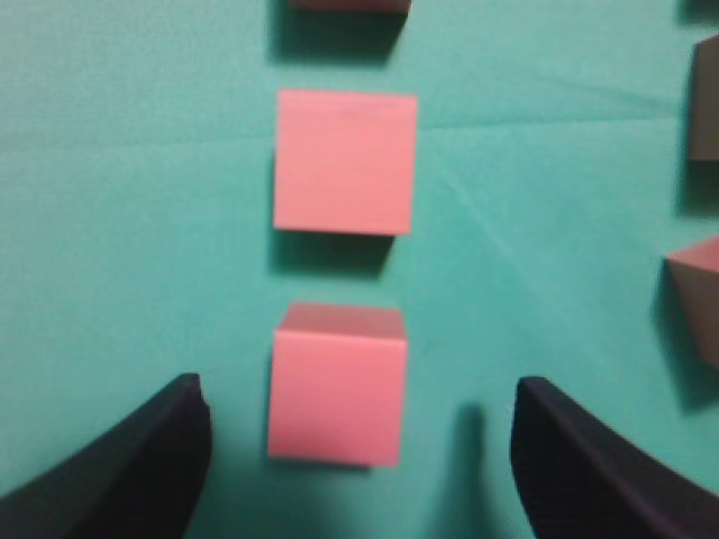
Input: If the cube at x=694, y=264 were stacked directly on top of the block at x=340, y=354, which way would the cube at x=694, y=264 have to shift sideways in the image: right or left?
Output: left
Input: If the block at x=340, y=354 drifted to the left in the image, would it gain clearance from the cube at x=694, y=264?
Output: yes
